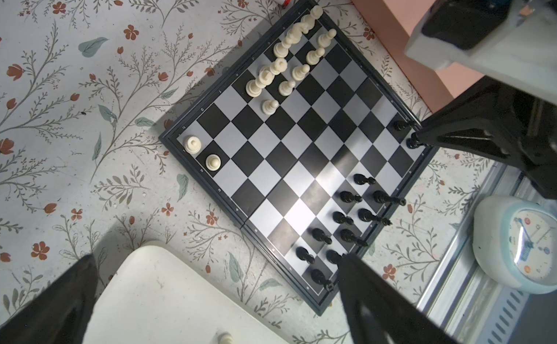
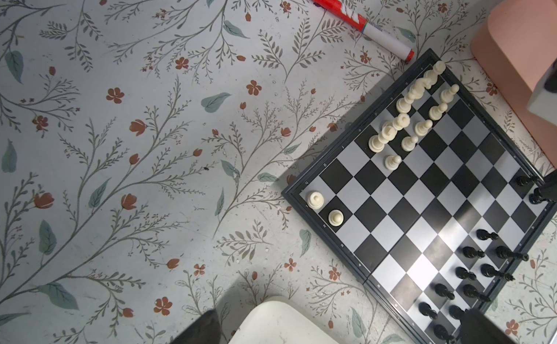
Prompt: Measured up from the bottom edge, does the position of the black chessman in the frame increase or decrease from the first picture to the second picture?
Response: Decrease.

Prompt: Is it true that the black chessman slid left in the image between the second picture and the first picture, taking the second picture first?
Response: Yes.

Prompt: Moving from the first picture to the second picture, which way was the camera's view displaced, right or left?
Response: Left.

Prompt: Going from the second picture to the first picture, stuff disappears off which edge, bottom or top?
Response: Top.

